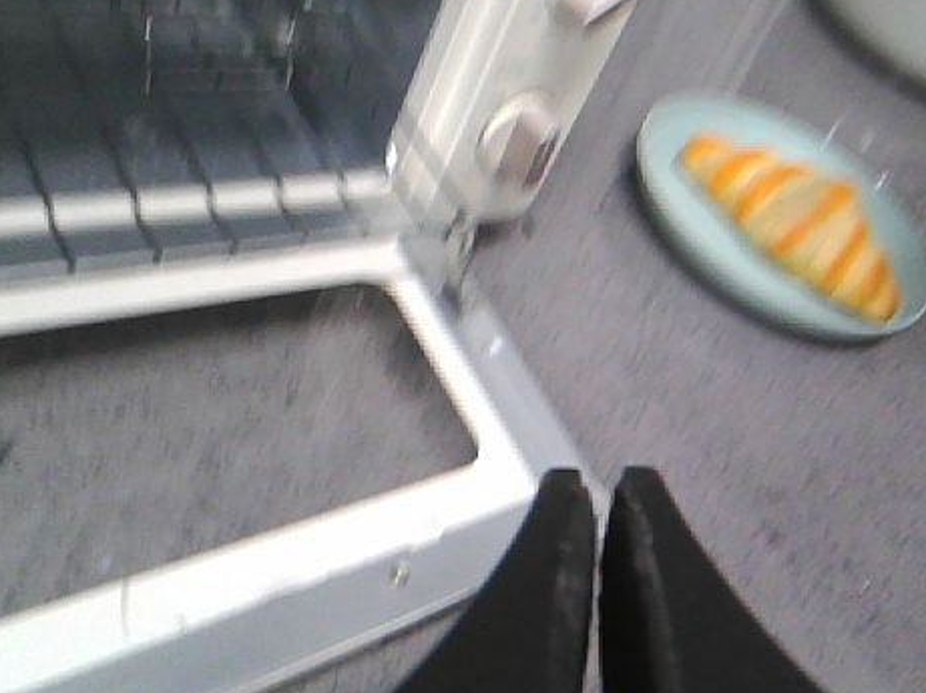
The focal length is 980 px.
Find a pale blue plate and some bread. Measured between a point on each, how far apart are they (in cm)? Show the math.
Pale blue plate: at (696, 227), depth ≈ 53.7 cm
Bread: at (798, 213), depth ≈ 57.5 cm
Gap in the image plane ≈ 6.4 cm
Depth gap = 57.5 − 53.7 = 3.8 cm
Total distance = √(gap in the image plane² + depth gap²) = √(6.4² + 3.8²) = 7.4 cm
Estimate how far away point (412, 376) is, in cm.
38.0
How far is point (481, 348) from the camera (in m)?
0.404
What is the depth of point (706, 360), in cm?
46.5
